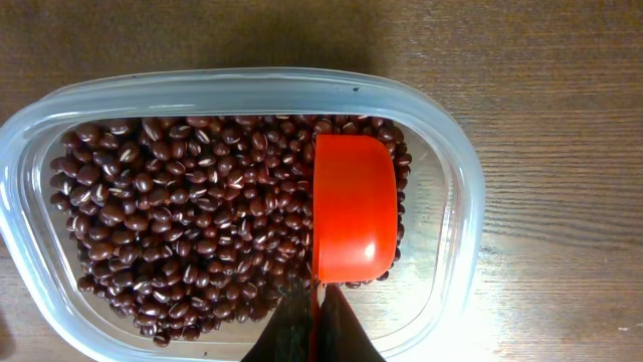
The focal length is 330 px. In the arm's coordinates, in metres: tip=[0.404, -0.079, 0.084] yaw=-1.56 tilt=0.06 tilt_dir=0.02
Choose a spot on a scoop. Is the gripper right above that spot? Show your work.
Scoop: pixel (354, 180)
Going straight down, the gripper lands at: (318, 267)
Offset right in the picture ≈ 0.012 m
Offset up in the picture ≈ 0.027 m
Picture right, in the arm's axes = (cos(yaw), sin(yaw)) = (cos(-1.56), sin(-1.56)) = (0.011, -1.000)
Picture up, in the arm's axes = (-sin(yaw), cos(yaw)) = (1.000, 0.011)
Move = offset right × picture right + offset up × picture up = 0.012 × (0.011, -1.000) + 0.027 × (1.000, 0.011) = (0.027, -0.012) m
Goal = tip + move = (0.404, -0.079) + (0.027, -0.012) = (0.431, -0.091) m
Distance to move = √(0.027² + (-0.012)²) = 0.030 m
Lined up (within 0.02 m)? 0.030 ≥ 0.02, so no
